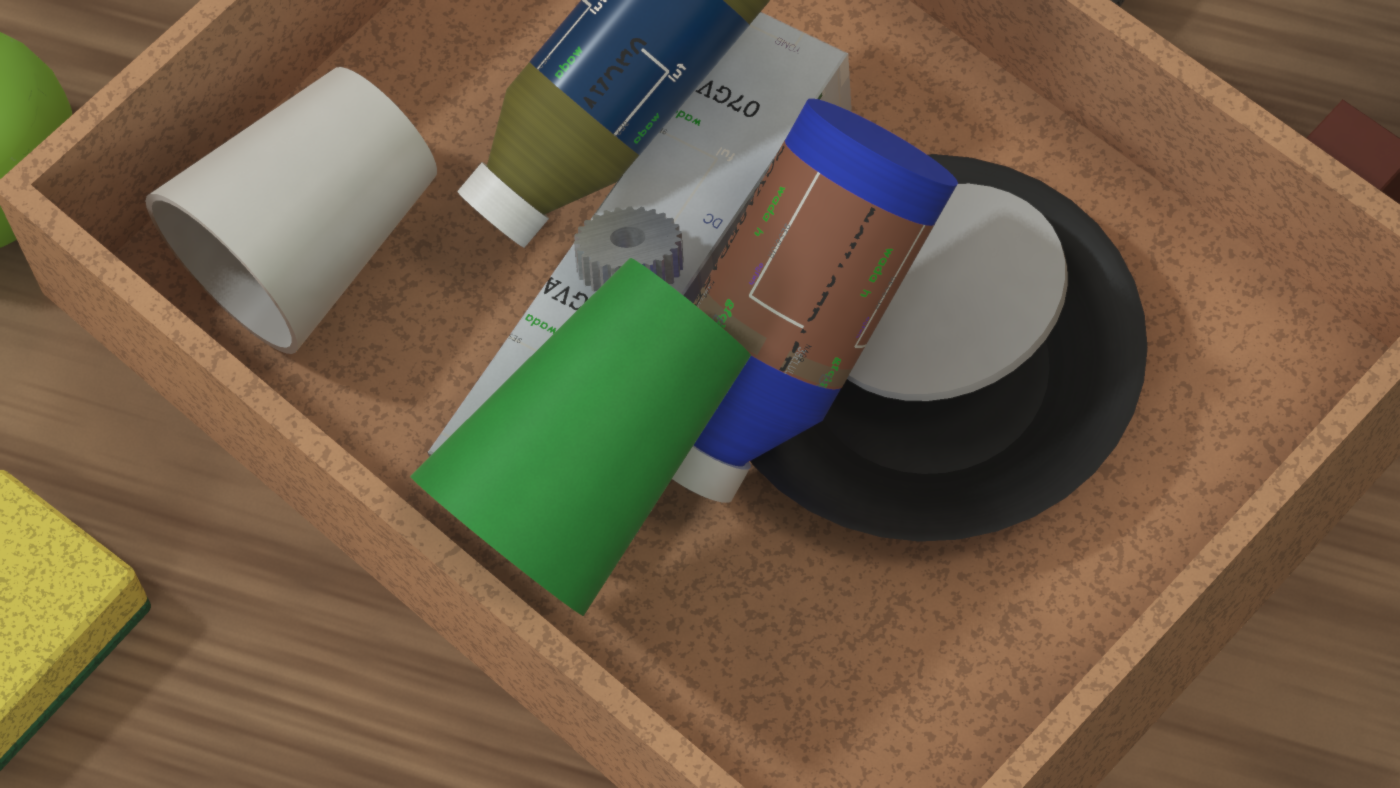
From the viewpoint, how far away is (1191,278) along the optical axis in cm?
124.9

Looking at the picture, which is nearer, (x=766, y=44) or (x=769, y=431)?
(x=769, y=431)

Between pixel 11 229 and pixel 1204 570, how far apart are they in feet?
1.43

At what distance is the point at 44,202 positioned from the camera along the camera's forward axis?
3.971ft

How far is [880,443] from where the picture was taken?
1224 millimetres

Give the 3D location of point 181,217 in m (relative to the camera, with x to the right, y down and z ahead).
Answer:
(-0.181, -0.062, 1.255)

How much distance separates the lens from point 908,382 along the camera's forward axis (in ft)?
3.95

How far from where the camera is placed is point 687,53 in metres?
1.21

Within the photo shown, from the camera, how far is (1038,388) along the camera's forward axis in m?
1.23

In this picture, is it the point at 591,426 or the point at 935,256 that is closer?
the point at 591,426

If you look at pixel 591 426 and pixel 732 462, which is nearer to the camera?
pixel 591 426

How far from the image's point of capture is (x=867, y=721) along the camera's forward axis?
3.881 feet

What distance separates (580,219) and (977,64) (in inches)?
6.07

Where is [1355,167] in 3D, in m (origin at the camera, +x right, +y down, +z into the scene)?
(0.224, -0.077, 1.231)

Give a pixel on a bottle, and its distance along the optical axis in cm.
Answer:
(597, 102), 120.7 cm

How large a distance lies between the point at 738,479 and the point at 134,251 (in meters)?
0.25

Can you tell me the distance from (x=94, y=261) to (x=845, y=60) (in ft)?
0.88

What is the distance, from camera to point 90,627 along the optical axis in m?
1.19
